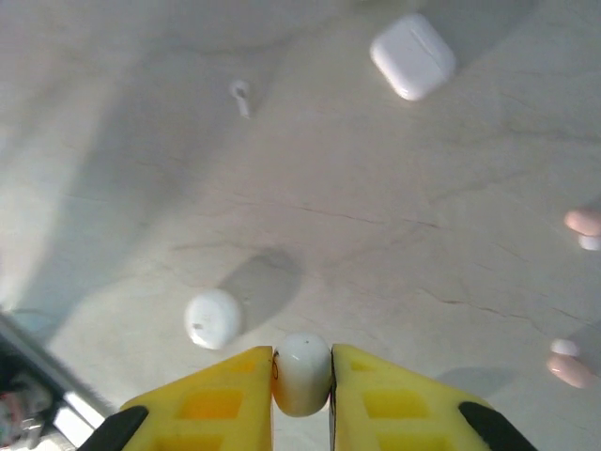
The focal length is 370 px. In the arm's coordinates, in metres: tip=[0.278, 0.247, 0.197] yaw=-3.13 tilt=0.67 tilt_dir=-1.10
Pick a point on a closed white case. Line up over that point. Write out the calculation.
Closed white case: pixel (413, 55)
Spot straight below the gripper: (302, 366)
Gap right in the image ≈ 0.029 m
Gap up in the image ≈ 0.174 m
Image right, in the arm's axes = (cos(yaw), sin(yaw)) = (cos(-3.13), sin(-3.13)) = (-1.000, -0.012)
Image up, in the arm's axes = (-sin(yaw), cos(yaw)) = (0.012, -1.000)
Move = gap right · image right + gap up · image up = 0.029 · (-1.000, -0.012) + 0.174 · (0.012, -1.000) = (-0.027, -0.174) m
Goal = tip + move = (0.278, 0.247) + (-0.027, -0.174) = (0.251, 0.073) m
Distance to move = √((-0.027)² + (-0.174)²) = 0.176 m
Lined up already (within 0.02 m)? 0.176 ≥ 0.02, so no
